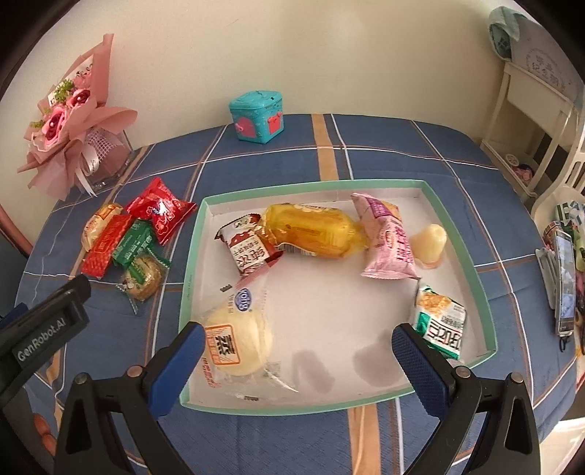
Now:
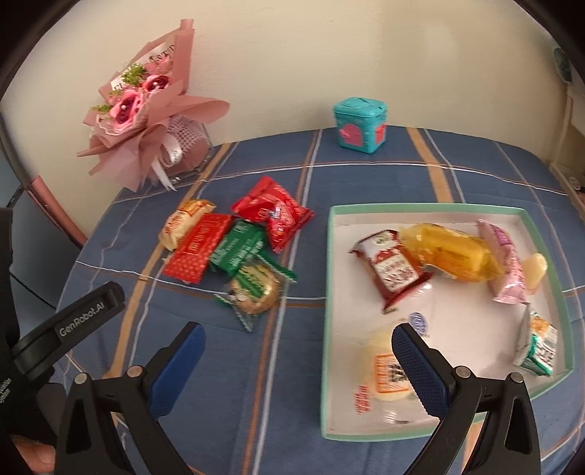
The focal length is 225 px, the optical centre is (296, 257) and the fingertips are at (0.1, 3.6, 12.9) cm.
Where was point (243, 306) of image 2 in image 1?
[131, 293]
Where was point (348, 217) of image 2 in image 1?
[222, 207]
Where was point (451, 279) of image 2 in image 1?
[312, 256]
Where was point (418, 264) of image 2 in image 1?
[272, 244]
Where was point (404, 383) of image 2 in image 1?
[231, 355]
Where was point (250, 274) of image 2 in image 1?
[138, 265]
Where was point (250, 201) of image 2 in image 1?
[139, 201]
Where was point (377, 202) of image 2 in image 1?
[247, 188]
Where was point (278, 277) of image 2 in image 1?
[159, 265]
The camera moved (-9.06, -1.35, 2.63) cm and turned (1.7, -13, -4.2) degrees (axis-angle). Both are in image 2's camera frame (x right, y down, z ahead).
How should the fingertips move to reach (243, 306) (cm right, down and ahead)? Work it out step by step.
In image 1: (131, 293)
Lens distortion: too large to triangulate
Depth ≈ 22.2 cm
Right of the camera ≈ -5.4 cm
Down from the camera ≈ 5.0 cm
From the fingertips = (right, down, depth) - fingertips = (-5.4, 5.0, 22.2) - (0.1, 3.6, 12.9) = (-5.5, 1.4, 9.3) cm
Between the fingers? no
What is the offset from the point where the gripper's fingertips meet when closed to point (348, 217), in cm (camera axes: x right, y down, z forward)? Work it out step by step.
In image 1: (222, 207)
Lens distortion: too large to triangulate
Depth ≈ 26.1 cm
Right of the camera ≈ 6.3 cm
Down from the camera ≈ -4.7 cm
From the fingertips = (right, down, depth) - fingertips = (6.3, -4.7, 26.1) - (0.1, 3.6, 12.9) = (6.2, -8.3, 13.2) cm
Between the fingers? no
